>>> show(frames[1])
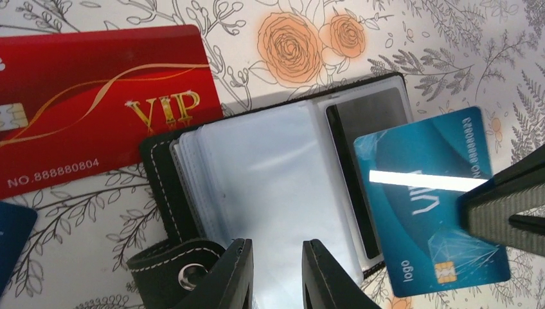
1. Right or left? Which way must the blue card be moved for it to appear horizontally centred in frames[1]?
left
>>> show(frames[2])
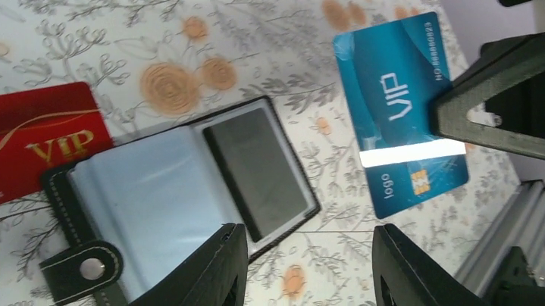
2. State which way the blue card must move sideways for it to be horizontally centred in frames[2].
left
